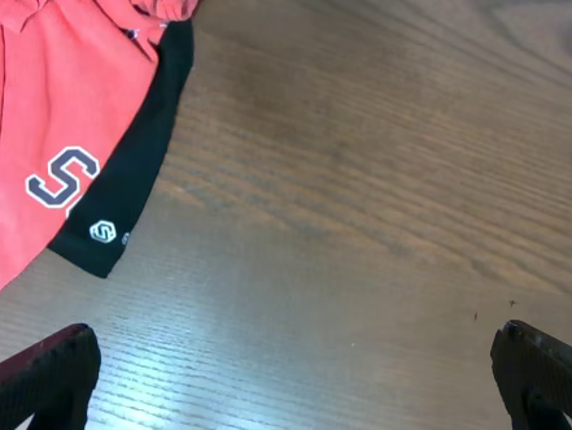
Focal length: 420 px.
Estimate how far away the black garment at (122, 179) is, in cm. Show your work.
Real size ~ 19.1 cm
Edges: (77, 264), (192, 52)
Size in the image = sqrt((192 - 77)**2 + (264 - 52)**2) = 241 px
Distance from the camera = focal length * real size / size in the image = 420 * 19.1 / 241 = 33.3 cm
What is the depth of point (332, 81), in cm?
37.1
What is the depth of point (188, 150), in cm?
34.7
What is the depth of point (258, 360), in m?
0.346
